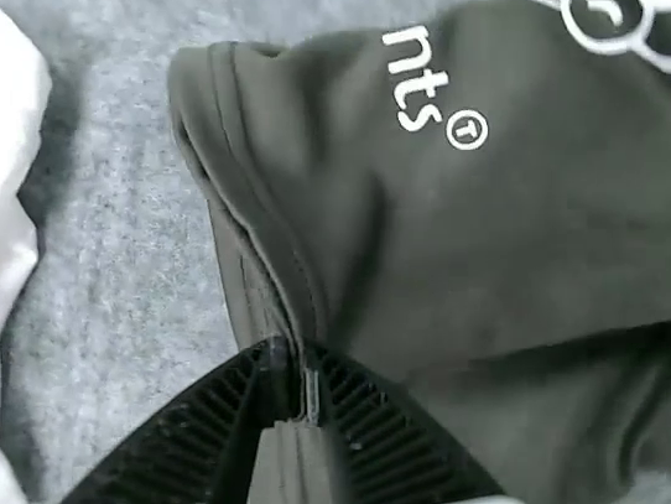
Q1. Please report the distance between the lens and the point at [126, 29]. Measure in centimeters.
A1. 19.9 cm.

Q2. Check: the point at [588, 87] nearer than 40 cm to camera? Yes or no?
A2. Yes.

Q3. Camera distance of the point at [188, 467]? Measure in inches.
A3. 3.5 in.

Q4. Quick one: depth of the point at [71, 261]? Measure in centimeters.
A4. 20.0 cm.

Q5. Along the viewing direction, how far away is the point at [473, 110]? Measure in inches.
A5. 6.8 in.

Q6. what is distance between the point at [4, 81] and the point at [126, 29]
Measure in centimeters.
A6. 4.5 cm.

